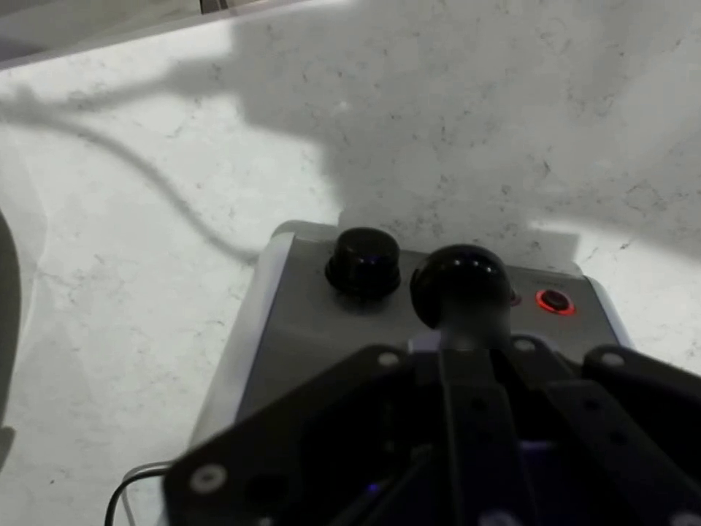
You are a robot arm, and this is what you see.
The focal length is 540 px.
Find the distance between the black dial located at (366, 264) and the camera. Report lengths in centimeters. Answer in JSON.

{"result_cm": 19.7}

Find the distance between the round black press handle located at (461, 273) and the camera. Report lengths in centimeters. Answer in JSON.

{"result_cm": 16.8}

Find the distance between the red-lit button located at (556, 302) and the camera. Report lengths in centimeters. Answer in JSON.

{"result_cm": 21.3}

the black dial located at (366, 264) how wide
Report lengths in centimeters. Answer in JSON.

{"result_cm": 2.7}

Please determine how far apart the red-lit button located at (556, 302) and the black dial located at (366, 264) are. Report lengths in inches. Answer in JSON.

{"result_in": 3.1}

